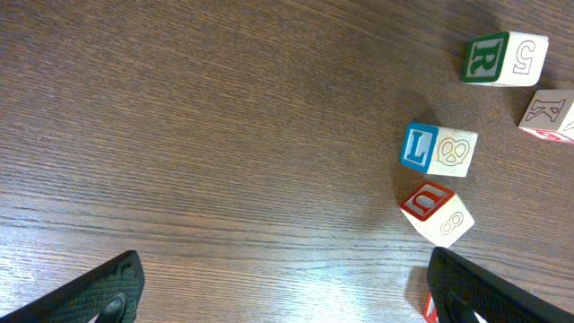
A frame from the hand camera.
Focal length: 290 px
In the wrist view, how should the gripper be shifted to sit in line with the block at (507, 53)? The sideways and vertical offset from the gripper's axis to the block at (507, 53) is 13.3 centimeters to the right and 5.5 centimeters up.
What advance is still needed to bring the fingertips level with the block at (507, 53)? Along where the gripper points, the separation between its tips and the block at (507, 53) is 11.5 centimeters.
